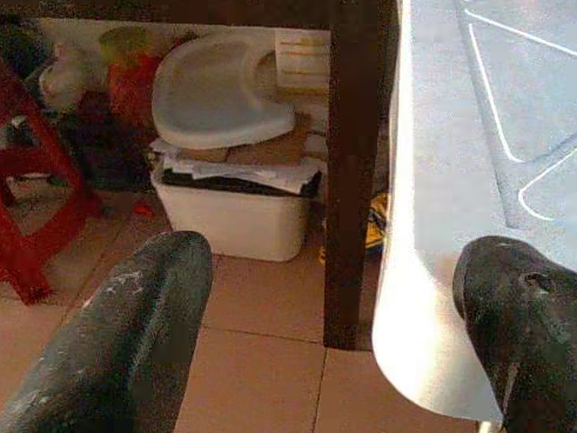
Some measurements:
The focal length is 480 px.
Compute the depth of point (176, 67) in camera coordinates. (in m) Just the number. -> 1.055
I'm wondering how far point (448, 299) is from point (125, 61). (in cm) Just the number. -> 107.4
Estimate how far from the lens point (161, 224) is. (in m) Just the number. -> 1.098
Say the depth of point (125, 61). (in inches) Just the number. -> 41.1
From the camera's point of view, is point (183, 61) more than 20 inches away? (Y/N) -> Y
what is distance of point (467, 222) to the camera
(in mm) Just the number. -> 124
